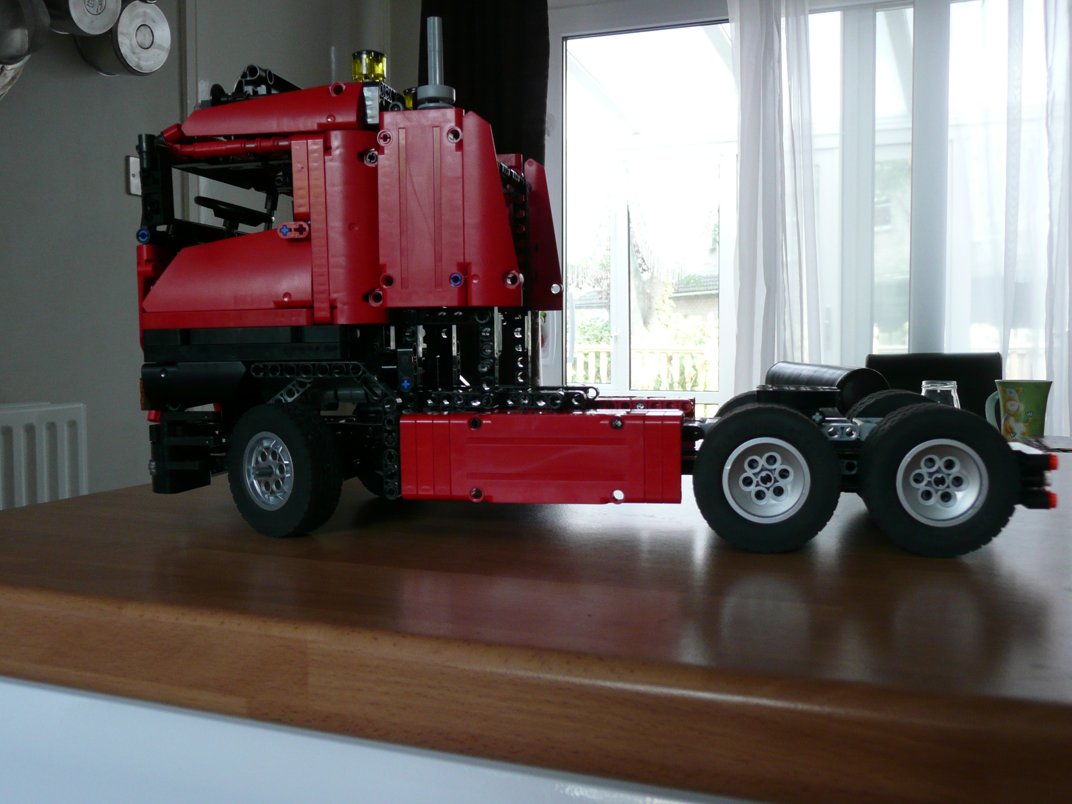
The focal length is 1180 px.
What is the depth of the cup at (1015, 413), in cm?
195.0
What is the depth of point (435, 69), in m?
0.547
